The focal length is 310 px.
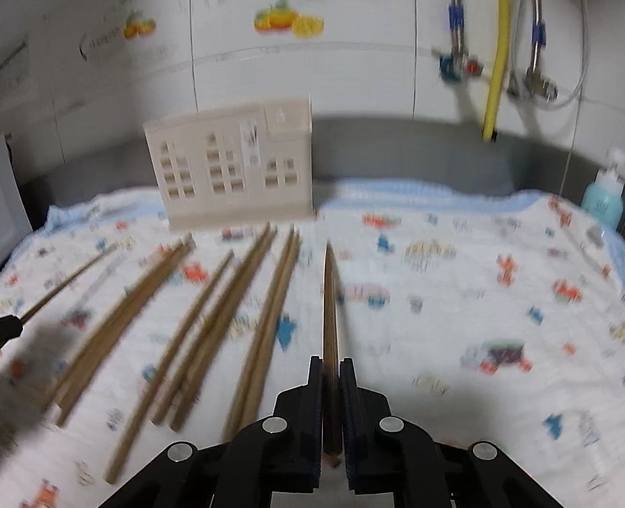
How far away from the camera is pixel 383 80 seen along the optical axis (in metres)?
0.39

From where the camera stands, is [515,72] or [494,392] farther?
[515,72]

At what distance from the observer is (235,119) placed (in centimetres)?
29.2

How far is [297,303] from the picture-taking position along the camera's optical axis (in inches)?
9.41

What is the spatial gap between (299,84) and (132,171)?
30.6cm

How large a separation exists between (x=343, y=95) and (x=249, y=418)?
0.42 m

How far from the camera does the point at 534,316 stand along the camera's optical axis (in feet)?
0.68

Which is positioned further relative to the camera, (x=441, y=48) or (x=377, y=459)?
(x=441, y=48)

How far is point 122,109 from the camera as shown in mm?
410

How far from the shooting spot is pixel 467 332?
0.659 ft

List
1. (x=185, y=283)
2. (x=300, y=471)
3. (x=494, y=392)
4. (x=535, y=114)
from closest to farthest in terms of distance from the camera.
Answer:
(x=300, y=471) → (x=494, y=392) → (x=185, y=283) → (x=535, y=114)

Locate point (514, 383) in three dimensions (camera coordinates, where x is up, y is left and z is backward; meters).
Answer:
(-0.083, -0.136, -0.158)

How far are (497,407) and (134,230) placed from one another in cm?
45.9

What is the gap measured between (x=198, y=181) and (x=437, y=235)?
0.28 m

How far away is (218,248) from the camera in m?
0.32

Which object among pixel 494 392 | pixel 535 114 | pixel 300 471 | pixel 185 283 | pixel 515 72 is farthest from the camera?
pixel 535 114

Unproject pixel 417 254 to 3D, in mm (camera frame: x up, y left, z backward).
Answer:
(1, -104, -291)

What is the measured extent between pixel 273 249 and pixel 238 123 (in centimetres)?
14.0

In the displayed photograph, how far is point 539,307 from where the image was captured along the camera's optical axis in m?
0.21

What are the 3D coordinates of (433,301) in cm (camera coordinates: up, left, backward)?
(-3.8, -9.9, -23.2)

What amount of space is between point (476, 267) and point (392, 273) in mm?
89

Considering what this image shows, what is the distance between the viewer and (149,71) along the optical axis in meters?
0.38

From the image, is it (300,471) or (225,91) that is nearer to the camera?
(300,471)
